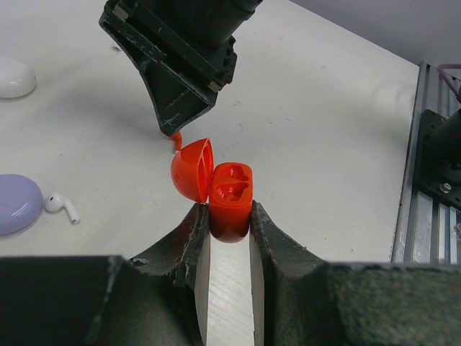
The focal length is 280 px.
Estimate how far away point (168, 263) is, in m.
0.072
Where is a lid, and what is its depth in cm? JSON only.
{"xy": [192, 165], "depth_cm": 12.9}
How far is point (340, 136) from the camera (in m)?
0.386
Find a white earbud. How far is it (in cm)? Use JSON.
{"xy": [55, 202], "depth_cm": 22.8}
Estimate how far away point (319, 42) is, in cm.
53.7
